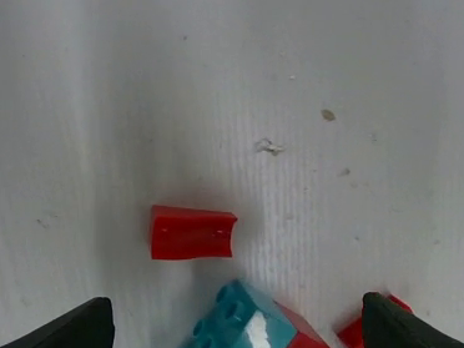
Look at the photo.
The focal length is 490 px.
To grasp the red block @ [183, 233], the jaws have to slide left.
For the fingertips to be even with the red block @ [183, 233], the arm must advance 3.7cm.
